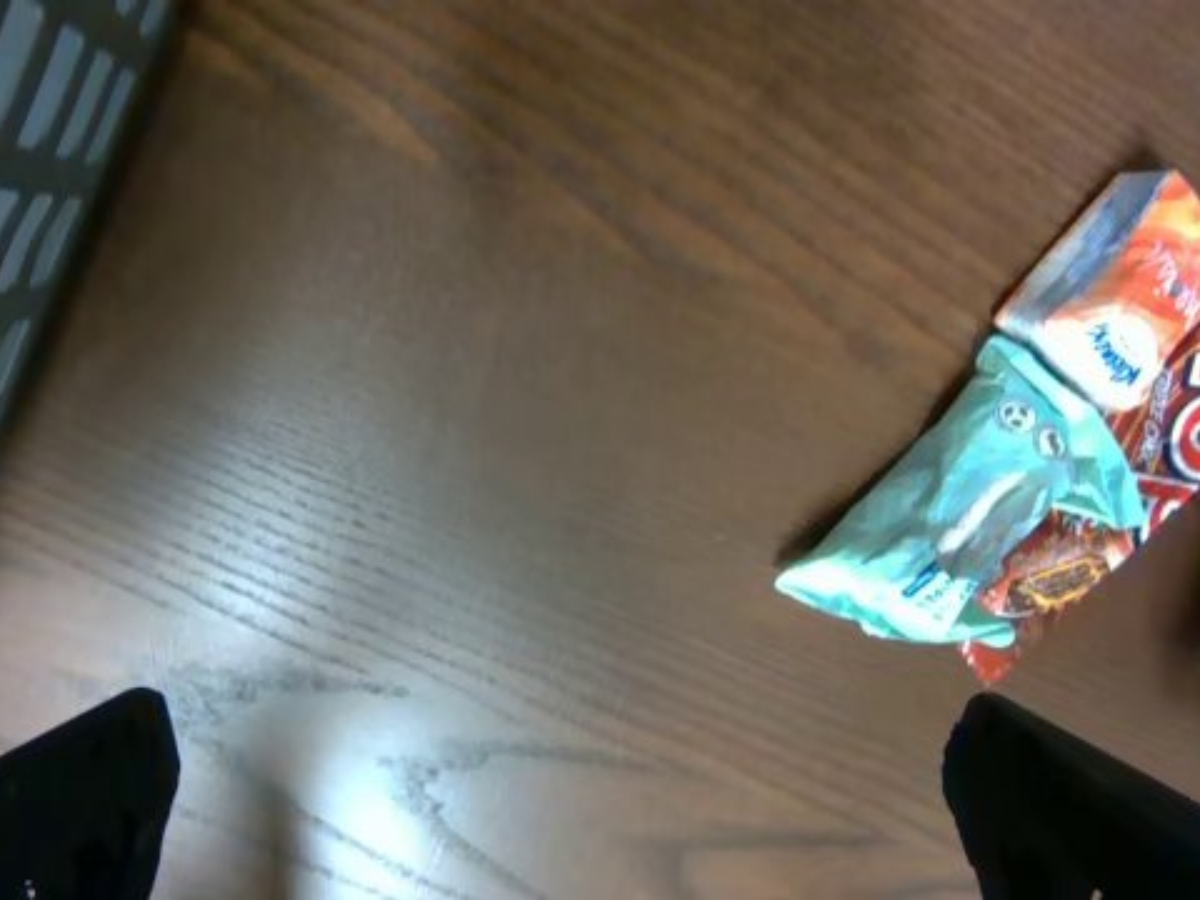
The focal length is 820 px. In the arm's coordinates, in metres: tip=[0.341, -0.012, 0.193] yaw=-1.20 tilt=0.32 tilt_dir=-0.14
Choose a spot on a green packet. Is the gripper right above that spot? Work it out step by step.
Green packet: pixel (1018, 458)
Going straight down, the gripper lands at: (462, 445)
Offset right in the picture ≈ 0.190 m
Offset up in the picture ≈ -0.001 m
Picture right, in the arm's axes = (cos(yaw), sin(yaw)) = (cos(-1.20), sin(-1.20)) = (0.362, -0.932)
Picture up, in the arm's axes = (-sin(yaw), cos(yaw)) = (0.932, 0.362)
Move = offset right × picture right + offset up × picture up = 0.190 × (0.362, -0.932) + (-0.001) × (0.932, 0.362) = (0.068, -0.177) m
Goal = tip + move = (0.341, -0.012) + (0.068, -0.177) = (0.409, -0.189) m
Length of the move = √(0.068² + (-0.177)²) = 0.190 m
Lined up (within 0.02 m)? 0.190 ≥ 0.02, so no
